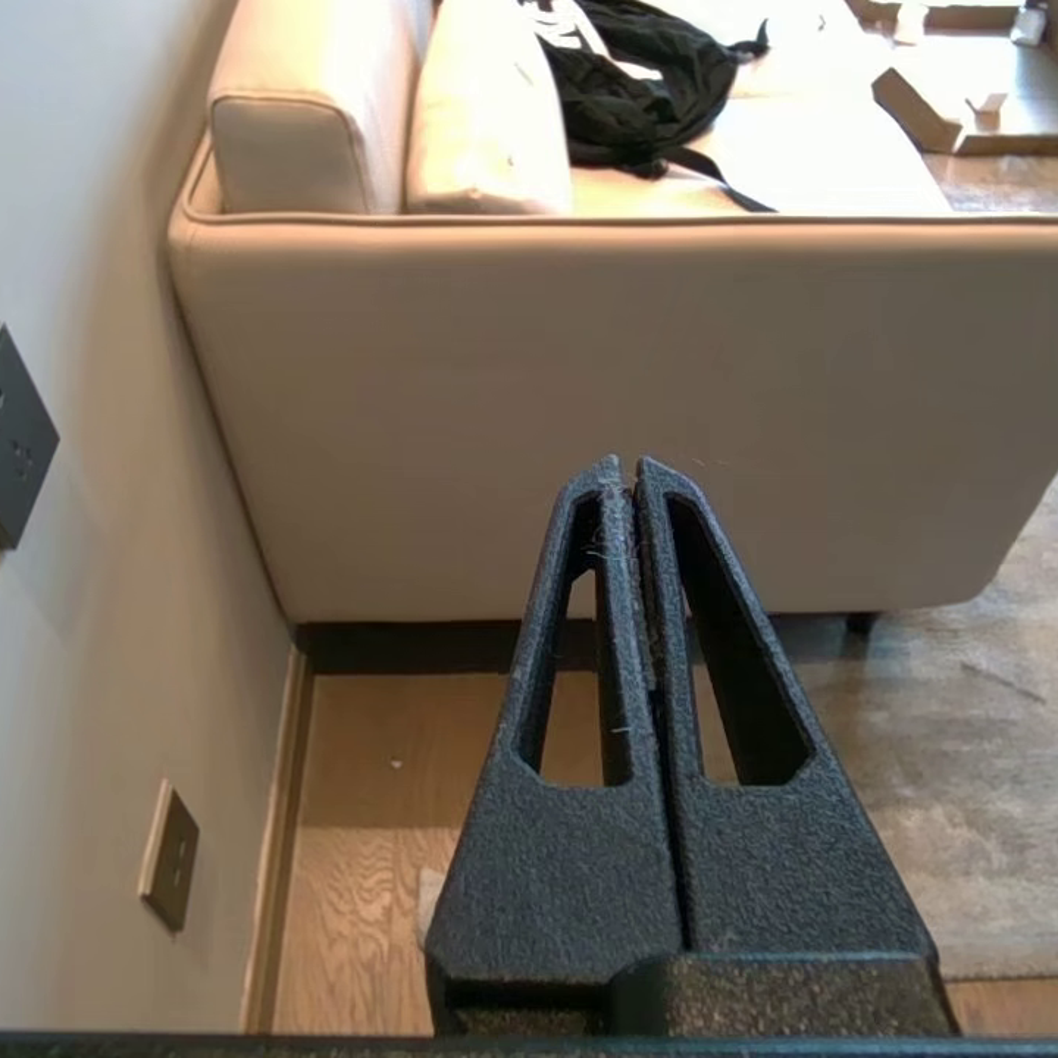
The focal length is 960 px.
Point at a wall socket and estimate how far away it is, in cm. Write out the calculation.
Pixel: (169, 854)
Endpoints: (159, 917), (179, 799)
Span in pixels = √((179 − 159)² + (917 − 799)²) = 120 px
Actual span ≈ 8.7 cm
Depth = focal length × actual span ÷ span in pixels = 960 × 8.7 ÷ 120 = 69.6 cm
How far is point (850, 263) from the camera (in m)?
0.765
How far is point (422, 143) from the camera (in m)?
0.893
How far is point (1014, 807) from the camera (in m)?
1.159
